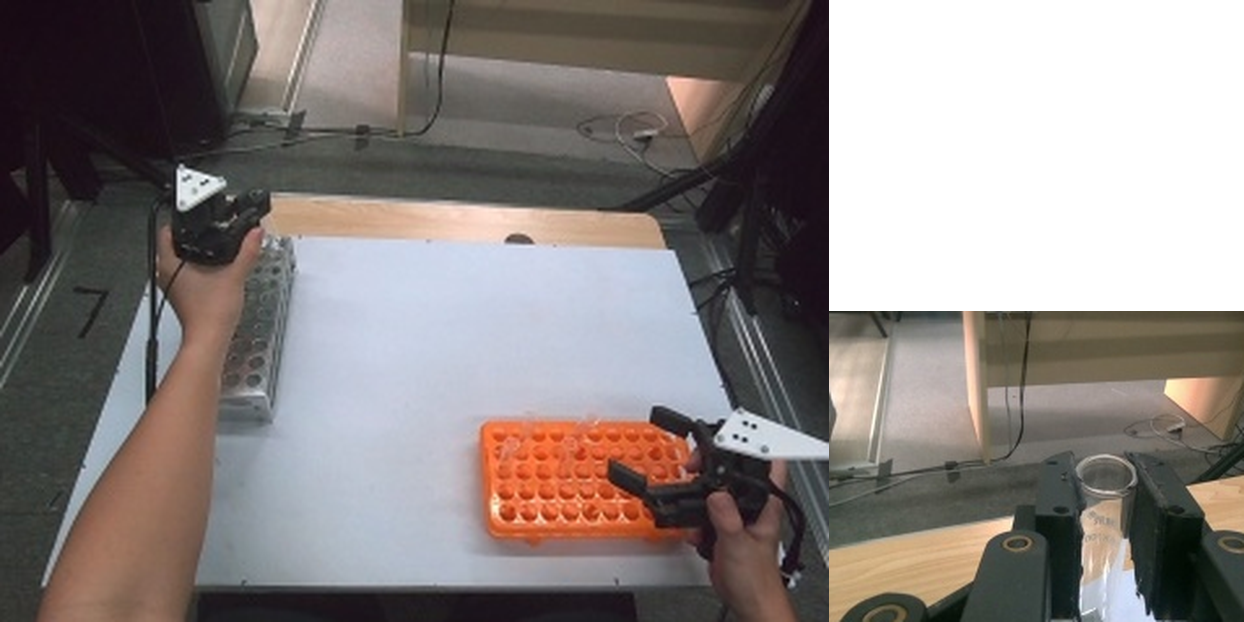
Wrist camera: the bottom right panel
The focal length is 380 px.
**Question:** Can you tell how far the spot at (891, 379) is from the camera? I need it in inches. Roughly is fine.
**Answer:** 94 inches

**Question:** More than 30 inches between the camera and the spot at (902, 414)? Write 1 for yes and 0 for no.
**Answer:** 1

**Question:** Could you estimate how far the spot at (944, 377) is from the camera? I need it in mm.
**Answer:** 2460 millimetres

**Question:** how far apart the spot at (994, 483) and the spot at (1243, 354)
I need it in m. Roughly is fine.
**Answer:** 1.20 metres

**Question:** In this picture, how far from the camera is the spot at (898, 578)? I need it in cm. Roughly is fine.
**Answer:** 30 centimetres

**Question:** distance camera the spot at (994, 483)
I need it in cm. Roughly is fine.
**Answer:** 153 centimetres

